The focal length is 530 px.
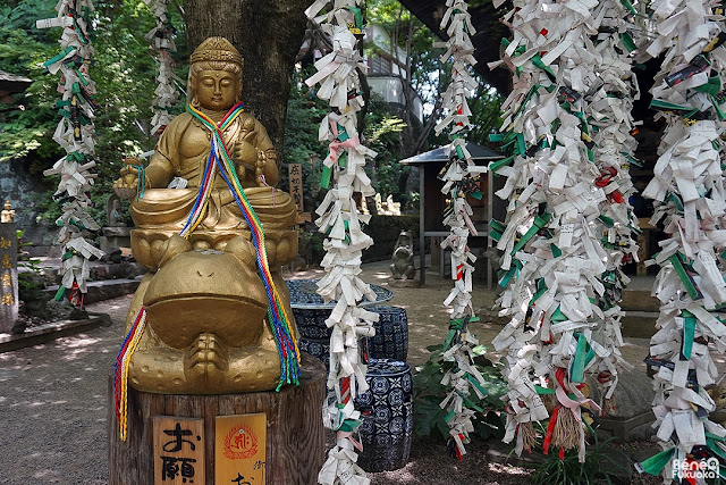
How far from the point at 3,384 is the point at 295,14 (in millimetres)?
4032

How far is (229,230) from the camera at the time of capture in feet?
7.98

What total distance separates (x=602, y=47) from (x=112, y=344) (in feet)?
19.1

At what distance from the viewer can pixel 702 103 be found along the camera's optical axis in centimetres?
164

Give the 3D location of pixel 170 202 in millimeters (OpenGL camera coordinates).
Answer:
(-882, 182, -2443)

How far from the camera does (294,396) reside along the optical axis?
2.26 metres

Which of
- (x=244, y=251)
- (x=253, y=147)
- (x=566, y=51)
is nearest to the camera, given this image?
(x=566, y=51)

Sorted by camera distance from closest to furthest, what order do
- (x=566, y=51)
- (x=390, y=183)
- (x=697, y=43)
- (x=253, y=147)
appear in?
(x=697, y=43) → (x=566, y=51) → (x=253, y=147) → (x=390, y=183)

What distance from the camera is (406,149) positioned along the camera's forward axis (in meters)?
19.9

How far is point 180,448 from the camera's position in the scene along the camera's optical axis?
83.1 inches

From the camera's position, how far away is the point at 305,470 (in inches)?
92.0

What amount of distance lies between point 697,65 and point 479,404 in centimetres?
246

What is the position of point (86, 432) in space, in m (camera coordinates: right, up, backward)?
(-1.94, -1.33, -3.74)

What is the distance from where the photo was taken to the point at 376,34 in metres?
20.5

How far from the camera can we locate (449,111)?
3.10m

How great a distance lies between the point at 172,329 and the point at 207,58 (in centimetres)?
136

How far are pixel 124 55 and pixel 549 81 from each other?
33.8 ft

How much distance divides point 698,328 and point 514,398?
846 millimetres

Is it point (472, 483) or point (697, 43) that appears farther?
point (472, 483)

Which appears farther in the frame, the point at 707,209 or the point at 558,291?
the point at 558,291

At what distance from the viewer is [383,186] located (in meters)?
17.8

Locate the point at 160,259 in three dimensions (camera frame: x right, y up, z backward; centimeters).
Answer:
(-90, -8, -237)
